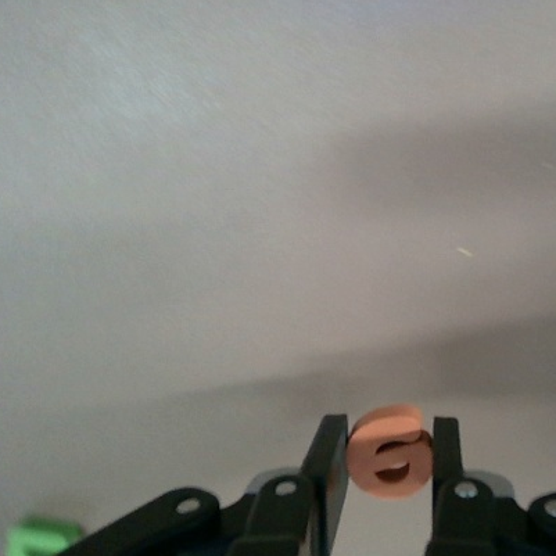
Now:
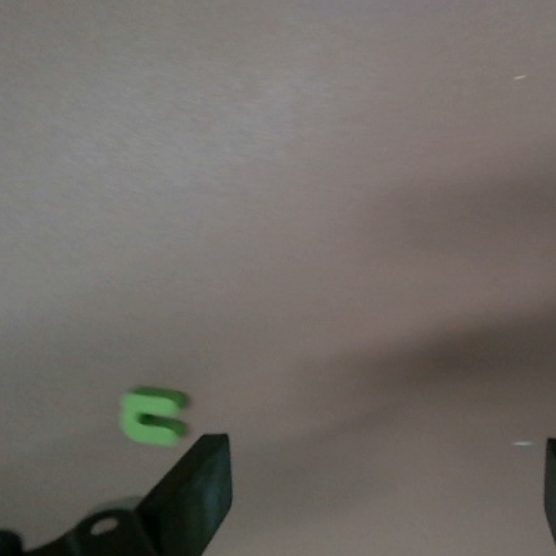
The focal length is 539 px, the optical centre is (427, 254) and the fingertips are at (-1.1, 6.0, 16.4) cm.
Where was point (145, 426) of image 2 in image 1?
out of view
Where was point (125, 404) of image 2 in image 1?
[12, 538]
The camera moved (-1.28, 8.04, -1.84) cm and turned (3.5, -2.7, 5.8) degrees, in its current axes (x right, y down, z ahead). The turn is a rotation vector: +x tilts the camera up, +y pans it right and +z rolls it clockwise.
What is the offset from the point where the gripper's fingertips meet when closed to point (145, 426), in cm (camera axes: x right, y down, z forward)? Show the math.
Same point in image 1: out of view, so can't triangulate
Depth ~ 23.8 cm
Right of the camera ~ -12.6 cm
Down from the camera ~ 7.7 cm
From the fingertips = (right, down, depth) - fingertips = (-12.6, 7.7, 23.8) - (-1.1, 6.0, 16.4) = (-11.5, 1.7, 7.4) cm
Is that point where the fingertips would close? no
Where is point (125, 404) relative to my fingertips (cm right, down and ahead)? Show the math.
Same point in image 1: (12, 538)
Lens distortion: small
Corrected for the turn = (12, 538) rotated by (-3.5, 2.7, -5.8) degrees = (69, 611)
Shift in y = 611 - 404 = 207 px
Pixels from centre = 611 - 254 = 357 px
Depth = (focal length * move down - pixels from centre * move ahead) / shift = (539 * 8.04 - 357 * (-1.84)) / 207 = (4333.56 - (-656.88)) / 207 = 4990.44 / 207 = 24.1 cm
Right of the camera ~ -13.7 cm
Down from the camera ~ 6.8 cm
From the fingertips = (right, down, depth) - fingertips = (-13.7, 6.8, 24.1) - (-1.1, 6.0, 16.4) = (-12.6, 0.8, 7.7) cm
Is that point where the fingertips would close? no
